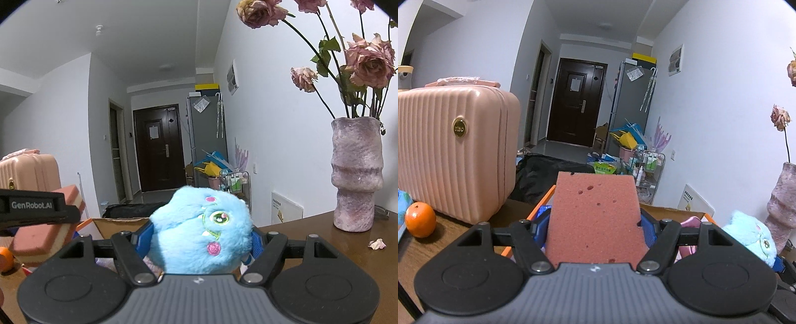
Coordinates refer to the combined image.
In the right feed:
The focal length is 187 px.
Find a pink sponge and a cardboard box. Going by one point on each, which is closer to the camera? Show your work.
Pink sponge: at (595, 217), depth ≈ 13.0 cm
Cardboard box: at (671, 212), depth ≈ 34.7 cm
Depths: 13.0 < 34.7
Answer: pink sponge
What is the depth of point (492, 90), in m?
0.231
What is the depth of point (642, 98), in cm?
262.2
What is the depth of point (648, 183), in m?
1.921
